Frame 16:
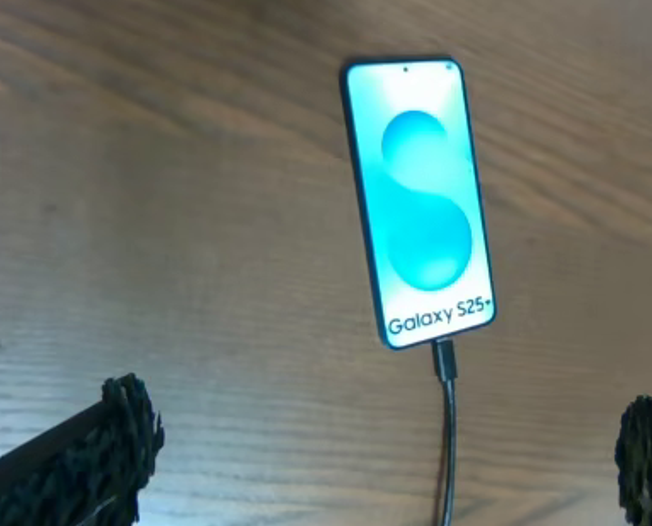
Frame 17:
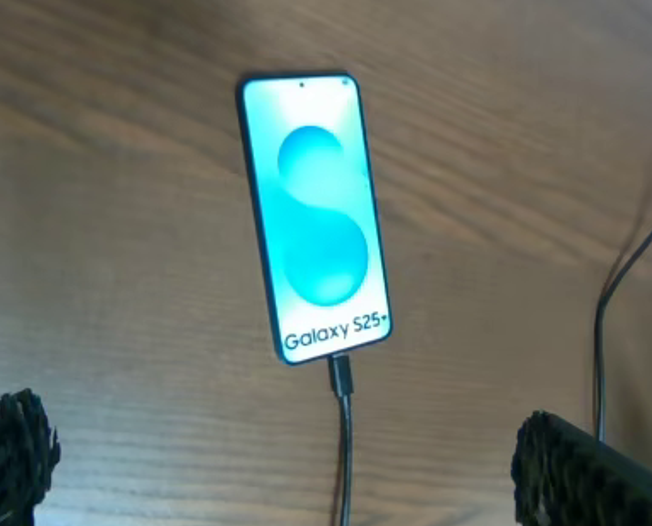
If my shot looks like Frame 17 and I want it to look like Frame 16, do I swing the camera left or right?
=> left
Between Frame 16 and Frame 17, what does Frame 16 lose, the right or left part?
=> right
